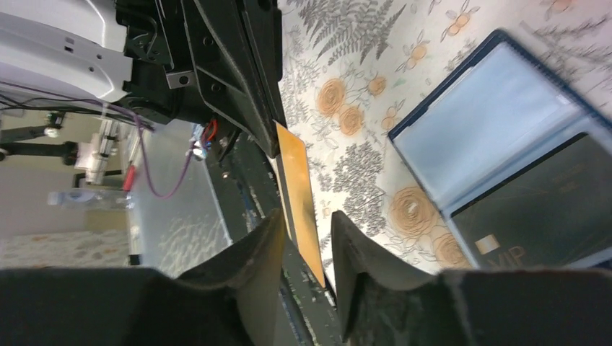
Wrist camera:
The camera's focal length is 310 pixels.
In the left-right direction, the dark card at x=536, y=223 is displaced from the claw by 12 cm right.
